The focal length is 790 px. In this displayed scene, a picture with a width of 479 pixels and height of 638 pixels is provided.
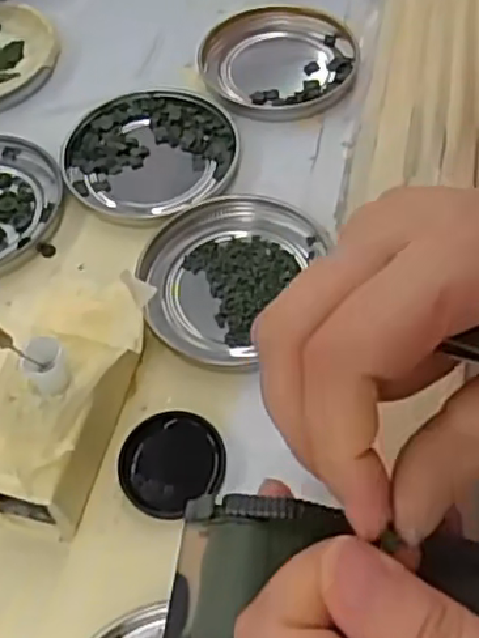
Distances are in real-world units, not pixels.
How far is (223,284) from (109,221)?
6.2 centimetres

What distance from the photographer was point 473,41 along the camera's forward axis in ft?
1.266

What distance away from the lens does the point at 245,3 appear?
416mm

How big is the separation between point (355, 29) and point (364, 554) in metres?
0.296

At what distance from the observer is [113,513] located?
279 mm

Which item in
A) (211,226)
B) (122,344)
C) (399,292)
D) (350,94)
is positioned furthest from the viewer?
(350,94)

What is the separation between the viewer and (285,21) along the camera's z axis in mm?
403

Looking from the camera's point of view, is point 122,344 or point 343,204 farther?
point 343,204

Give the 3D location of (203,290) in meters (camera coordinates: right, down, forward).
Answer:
(-0.014, -0.013, 0.323)

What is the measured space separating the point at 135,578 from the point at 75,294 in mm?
96

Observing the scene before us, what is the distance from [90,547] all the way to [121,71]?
1.016 feet

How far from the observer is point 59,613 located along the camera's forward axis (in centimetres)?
26.4

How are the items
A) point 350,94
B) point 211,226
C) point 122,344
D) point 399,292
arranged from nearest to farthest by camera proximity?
point 399,292 < point 122,344 < point 211,226 < point 350,94

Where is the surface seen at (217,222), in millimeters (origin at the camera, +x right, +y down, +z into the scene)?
(-9, -42, 333)

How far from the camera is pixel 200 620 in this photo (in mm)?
203

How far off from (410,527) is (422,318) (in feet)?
0.155

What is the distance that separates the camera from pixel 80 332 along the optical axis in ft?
0.909

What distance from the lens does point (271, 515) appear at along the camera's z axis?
20.7cm

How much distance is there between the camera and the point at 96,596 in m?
0.266

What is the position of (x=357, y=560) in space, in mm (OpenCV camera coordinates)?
(26, 52, 182)

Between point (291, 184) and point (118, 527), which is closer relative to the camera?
point (118, 527)

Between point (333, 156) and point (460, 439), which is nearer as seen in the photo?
point (460, 439)

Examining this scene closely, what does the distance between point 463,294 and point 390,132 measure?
0.195m
